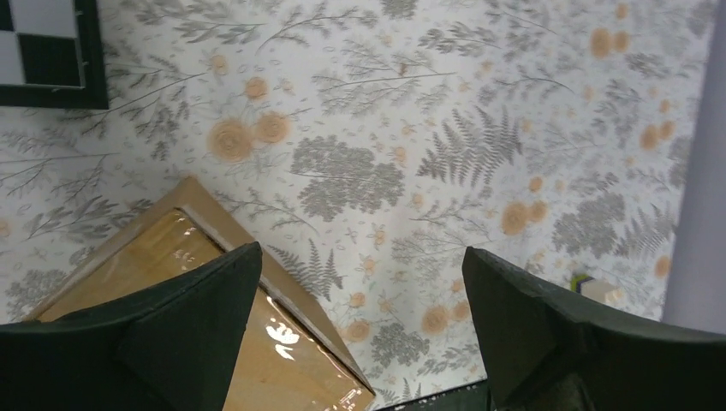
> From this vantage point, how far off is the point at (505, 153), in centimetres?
47.0 cm.
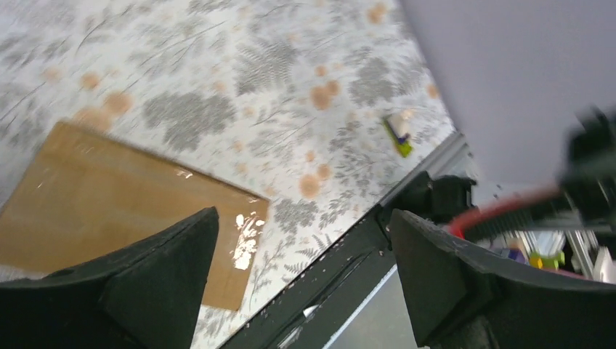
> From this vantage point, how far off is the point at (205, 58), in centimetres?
47.9 cm.
